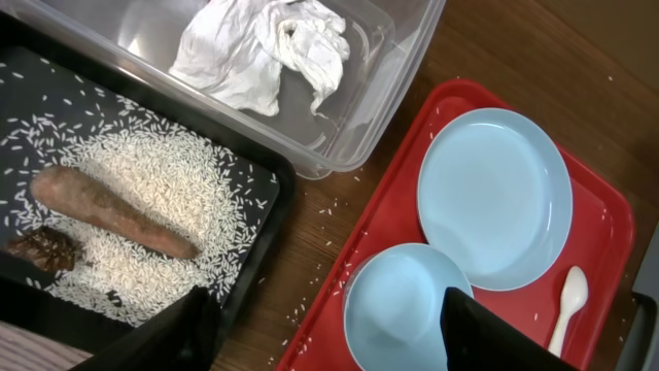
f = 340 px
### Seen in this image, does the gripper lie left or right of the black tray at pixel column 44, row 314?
right

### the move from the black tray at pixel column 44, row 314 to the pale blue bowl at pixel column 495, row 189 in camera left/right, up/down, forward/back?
right by 39 centimetres, up by 9 centimetres, forward by 11 centimetres

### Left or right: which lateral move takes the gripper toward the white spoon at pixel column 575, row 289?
right

